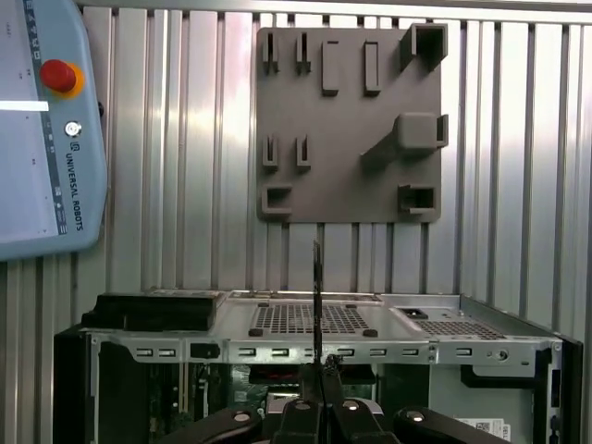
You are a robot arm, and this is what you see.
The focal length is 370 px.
What distance separates the teach pendant at 47,129 from the camera in centimeters? Digits only.
Answer:
37.3
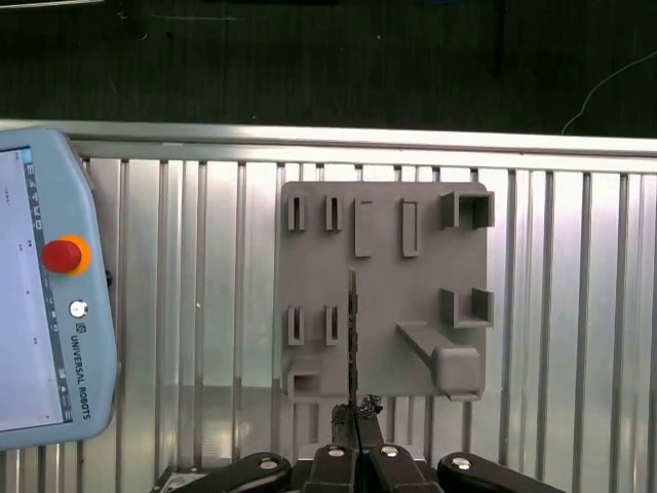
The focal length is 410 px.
What distance separates point 131,272 from the camera in centimeters? Digits only.
Answer:
41.0
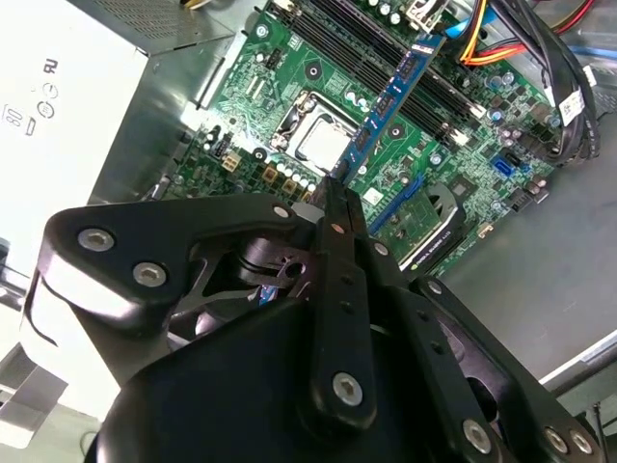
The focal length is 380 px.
What distance separates the green motherboard at 289,57 from the camera in centimeters? Digits only.
Answer:
26.3
